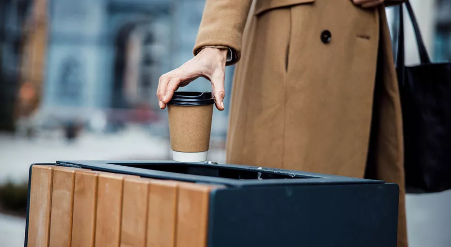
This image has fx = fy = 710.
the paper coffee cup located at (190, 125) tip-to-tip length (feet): 0.4
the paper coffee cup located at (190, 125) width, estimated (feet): 0.3
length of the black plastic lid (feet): 0.3
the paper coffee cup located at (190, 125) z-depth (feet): 4.5
